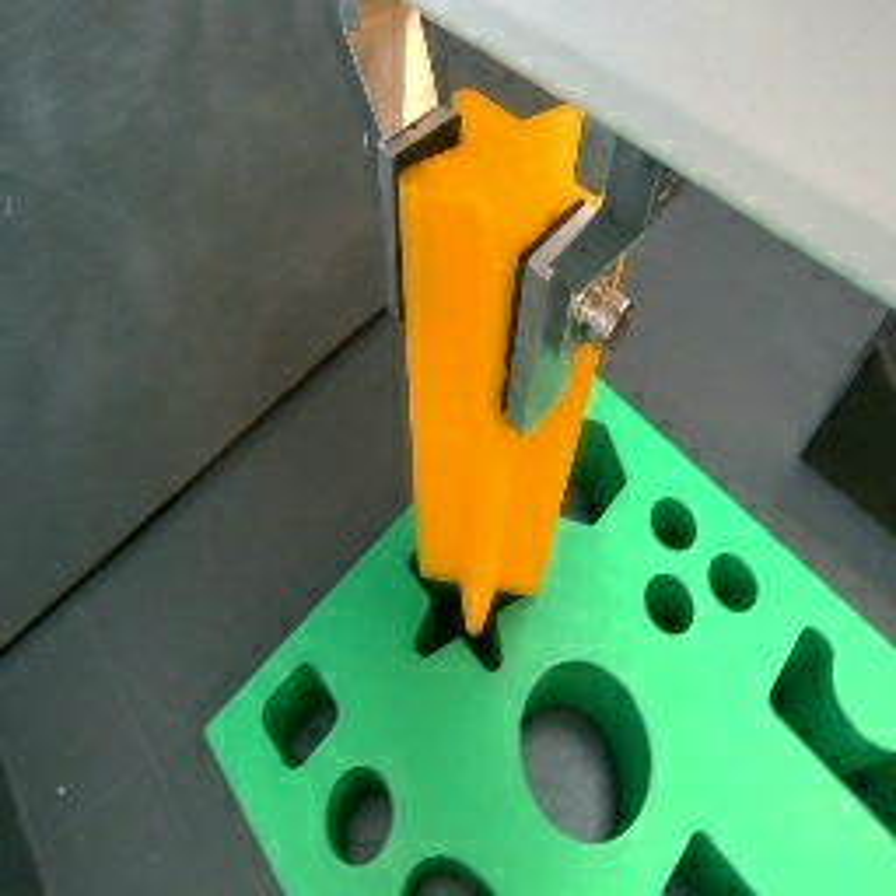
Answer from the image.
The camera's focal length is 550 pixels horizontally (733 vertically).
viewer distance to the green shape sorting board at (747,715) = 22.5 centimetres
